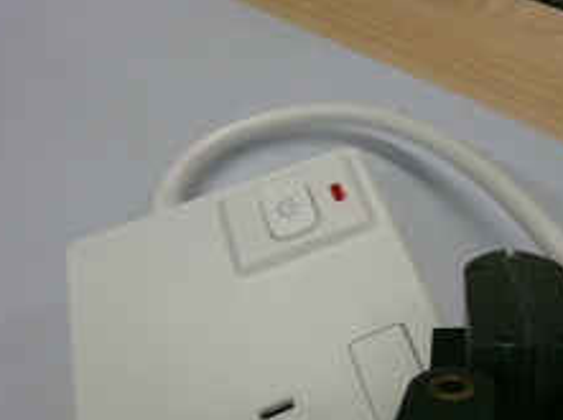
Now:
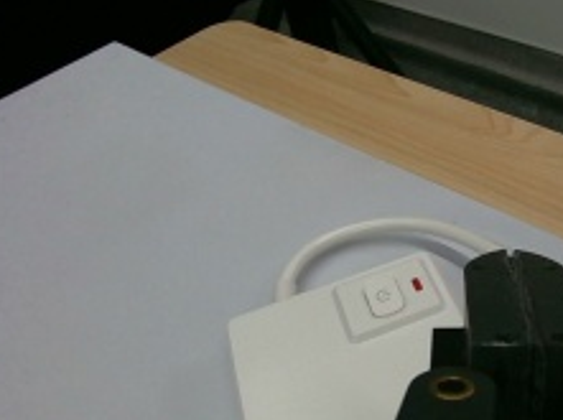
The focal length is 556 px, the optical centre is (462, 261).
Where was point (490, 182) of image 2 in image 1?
[456, 65]
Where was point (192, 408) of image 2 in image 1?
[31, 365]
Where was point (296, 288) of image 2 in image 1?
[181, 201]
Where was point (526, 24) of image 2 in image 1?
out of view
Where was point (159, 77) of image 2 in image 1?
out of view
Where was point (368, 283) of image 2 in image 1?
[267, 192]
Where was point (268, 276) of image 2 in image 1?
[151, 184]
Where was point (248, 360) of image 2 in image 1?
[89, 300]
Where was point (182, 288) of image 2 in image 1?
[33, 201]
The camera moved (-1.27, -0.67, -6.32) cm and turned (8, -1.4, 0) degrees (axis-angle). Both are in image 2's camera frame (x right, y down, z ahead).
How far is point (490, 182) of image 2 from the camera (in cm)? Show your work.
Match in image 1: (456, 65)
Lens distortion: small
Corrected for the turn = (456, 65) rotated by (-8, 1.4, 0) degrees = (470, 149)
Shift in y = 149 - 182 = -33 px
Pixels from centre = 149 - 261 = -112 px
Depth = (focal length * move down - pixels from centre * move ahead) / shift = (556 * (-0.67) - (-112) * (-6.32)) / (-33) = (-372.52 - 707.84) / (-33) = -1080.36 / (-33) = 32.7 cm
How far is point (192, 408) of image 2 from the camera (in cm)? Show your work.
Match in image 1: (31, 365)
Lens distortion: small
Corrected for the turn = (31, 365) rotated by (-8, 1.4, 0) degrees = (37, 445)
Shift in x = 37 - 192 = -155 px
Pixels from centre = 37 - 462 = -425 px
Depth = (focal length * move right - pixels from centre * move ahead) / shift = (556 * (-1.27) - (-425) * (-6.32)) / (-155) = (-706.12 - 2686) / (-155) = -3392.12 / (-155) = 21.9 cm
